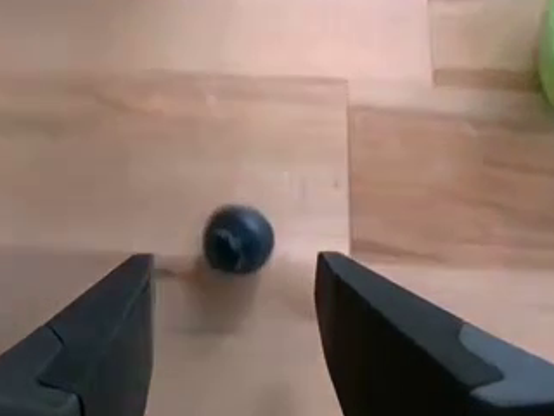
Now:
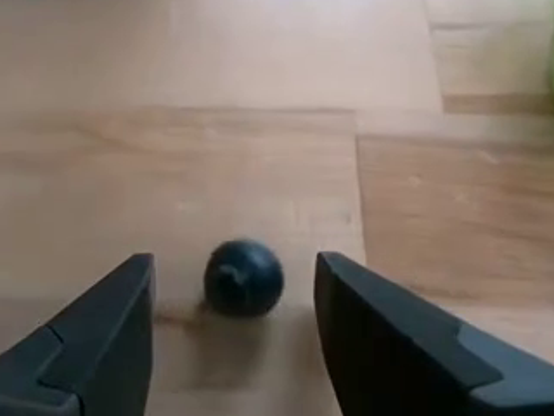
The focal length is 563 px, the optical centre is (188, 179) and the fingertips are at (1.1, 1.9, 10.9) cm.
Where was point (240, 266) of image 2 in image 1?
[236, 232]
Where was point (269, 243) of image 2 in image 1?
[263, 207]
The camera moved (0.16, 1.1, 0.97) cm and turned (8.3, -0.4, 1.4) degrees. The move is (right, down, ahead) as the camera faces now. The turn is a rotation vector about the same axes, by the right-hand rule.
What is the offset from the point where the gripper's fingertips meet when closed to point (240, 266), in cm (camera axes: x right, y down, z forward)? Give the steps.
Same point in image 1: (236, 232)
Lens distortion: small
With the camera's turn undone = (236, 232) rotated by (-8.3, 0.4, -1.4) degrees = (244, 315)
Disparity in y = 315 − 266 = 49 px
Pixels from centre = 315 − 179 = 136 px
Depth = (focal length × move down − pixels from centre × move ahead) ÷ disparity = (563 × 1.1 − 136 × 0.97) ÷ 49 = (619.3 − 131.92) ÷ 49 = 487.38 ÷ 49 = 9.9 cm
Right of the camera = (x − centre x) × depth ÷ focal length = (240 − 188) × 9.9 ÷ 563 = 0.9 cm
Down from the camera = (y − centre y) × depth ÷ focal length = (266 − 179) × 9.9 ÷ 563 = 1.5 cm
From the fingertips = (right, down, depth) − fingertips = (0.9, 1.5, 9.9) − (1.1, 1.9, 10.9) = (-0.2, -0.4, -1.0) cm
Between the fingers? yes
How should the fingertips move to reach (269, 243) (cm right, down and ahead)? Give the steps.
Same point in image 1: (263, 207)
Lens distortion: small
With the camera's turn undone = (263, 207) rotated by (-8.3, 0.4, -1.4) degrees = (270, 288)
Disparity in y = 288 − 243 = 45 px
Pixels from centre = 288 − 179 = 109 px
Depth = (focal length × move down − pixels from centre × move ahead) ÷ disparity = (563 × 1.1 − 109 × 0.97) ÷ 45 = (619.3 − 105.73) ÷ 45 = 513.57 ÷ 45 = 11.4 cm
Right of the camera = (x − centre x) × depth ÷ focal length = (269 − 188) × 11.4 ÷ 563 = 1.6 cm
Down from the camera = (y − centre y) × depth ÷ focal length = (243 − 179) × 11.4 ÷ 563 = 1.3 cm
From the fingertips = (right, down, depth) − fingertips = (1.6, 1.3, 11.4) − (1.1, 1.9, 10.9) = (0.5, -0.6, 0.5) cm
Between the fingers? maybe
